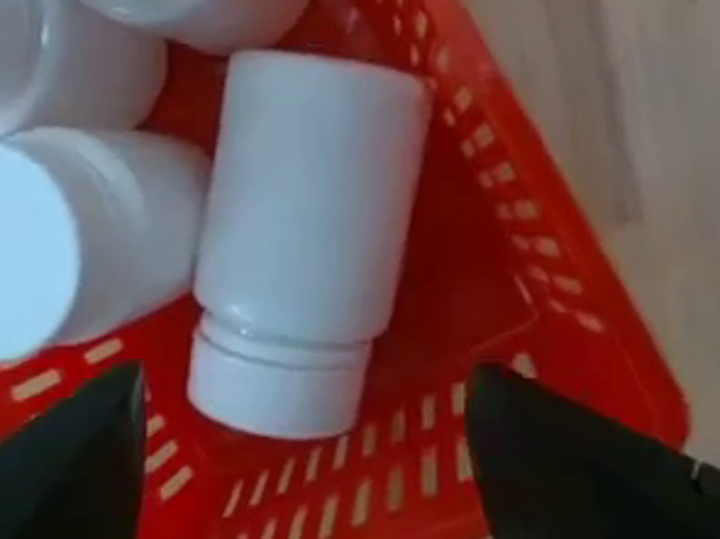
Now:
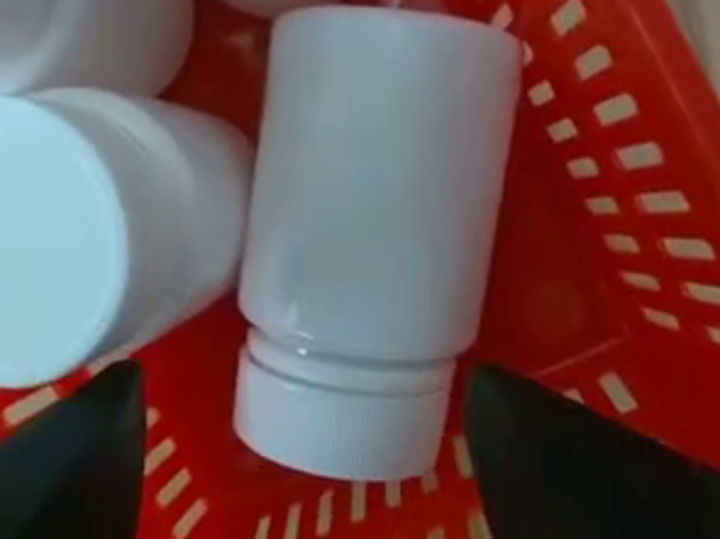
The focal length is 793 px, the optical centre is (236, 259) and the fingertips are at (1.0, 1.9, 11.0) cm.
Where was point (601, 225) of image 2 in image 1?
[506, 227]
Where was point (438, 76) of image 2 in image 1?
[343, 112]
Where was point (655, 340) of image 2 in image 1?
[552, 321]
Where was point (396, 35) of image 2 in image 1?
[309, 77]
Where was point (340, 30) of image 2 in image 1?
[266, 73]
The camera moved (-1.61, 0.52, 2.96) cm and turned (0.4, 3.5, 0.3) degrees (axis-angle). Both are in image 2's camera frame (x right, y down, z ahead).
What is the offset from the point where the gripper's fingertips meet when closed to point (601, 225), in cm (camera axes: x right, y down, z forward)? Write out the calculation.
Match in image 1: (506, 227)
Lens distortion: small
Corrected for the turn = (506, 227) rotated by (-0.4, -3.5, -0.3) degrees = (453, 232)
Disparity in x = 453 - 601 = -148 px
Pixels from centre = 453 - 236 = 217 px
Depth = (focal length · move right - pixels from centre · move ahead) / disparity = (793 · (-1.61) - 217 · 2.96) / (-148) = (-1276.73 - 642.32) / (-148) = -1919.05 / (-148) = 13.0 cm
Right of the camera = (x - centre x) · depth / focal length = (601 - 236) · 13.0 / 793 = 6.0 cm
Down from the camera = (y - centre y) · depth / focal length = (225 - 259) · 13.0 / 793 = -0.6 cm
From the fingertips = (right, down, depth) - fingertips = (6.0, -0.6, 13.0) - (1.0, 1.9, 11.0) = (5.0, -2.5, 2.0) cm
Between the fingers? no
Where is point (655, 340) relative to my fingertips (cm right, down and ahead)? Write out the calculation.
Match in image 1: (552, 321)
Lens distortion: small
Corrected for the turn = (552, 321) rotated by (-0.4, -3.5, -0.3) degrees = (498, 324)
Disparity in x = 498 - 655 = -157 px
Pixels from centre = 498 - 236 = 262 px
Depth = (focal length · move right - pixels from centre · move ahead) / disparity = (793 · (-1.61) - 262 · 2.96) / (-157) = (-1276.73 - 775.52) / (-157) = -2052.25 / (-157) = 13.1 cm
Right of the camera = (x - centre x) · depth / focal length = (655 - 236) · 13.1 / 793 = 6.9 cm
Down from the camera = (y - centre y) · depth / focal length = (340 - 259) · 13.1 / 793 = 1.3 cm
From the fingertips = (right, down, depth) - fingertips = (6.9, 1.3, 13.1) - (1.0, 1.9, 11.0) = (5.9, -0.6, 2.1) cm
Between the fingers? no
